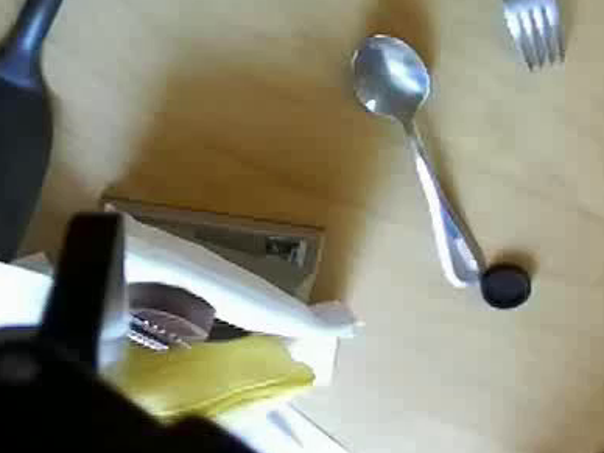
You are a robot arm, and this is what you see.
### Let me check the distance from the spot at pixel (223, 10) to the spoon seen at (403, 106).
Roughly 11.6 centimetres.

### what's the real distance the spot at pixel (399, 358) to the spot at pixel (186, 207)
Roughly 17.9 centimetres.

### Let me know how far beyond the spoon seen at (403, 106) the spot at pixel (399, 358) sits along the viewing direction.
Roughly 12.3 centimetres.

